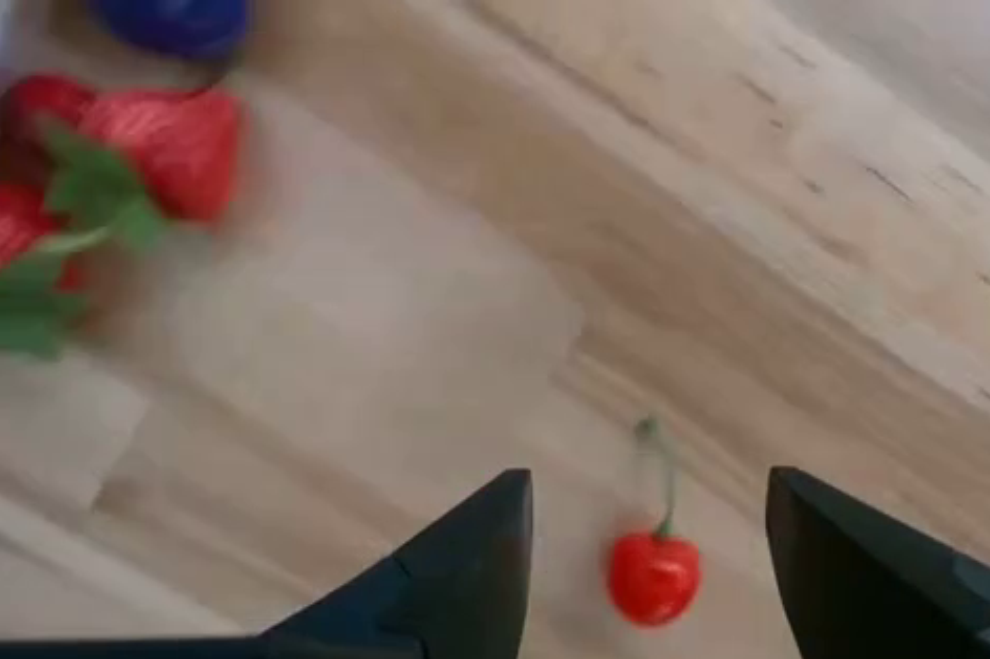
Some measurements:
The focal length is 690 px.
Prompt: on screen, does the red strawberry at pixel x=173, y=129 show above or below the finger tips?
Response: Above

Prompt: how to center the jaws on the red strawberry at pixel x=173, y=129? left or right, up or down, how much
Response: Left by 11.0 cm, up by 5.6 cm

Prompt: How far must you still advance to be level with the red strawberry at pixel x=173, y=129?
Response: Approx. 7.4 cm

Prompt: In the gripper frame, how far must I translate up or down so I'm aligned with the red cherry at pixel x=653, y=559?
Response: Down by 5.6 cm

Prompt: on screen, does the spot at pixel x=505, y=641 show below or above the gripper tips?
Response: Below

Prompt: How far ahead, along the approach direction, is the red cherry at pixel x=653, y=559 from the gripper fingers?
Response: Approx. 6.3 cm

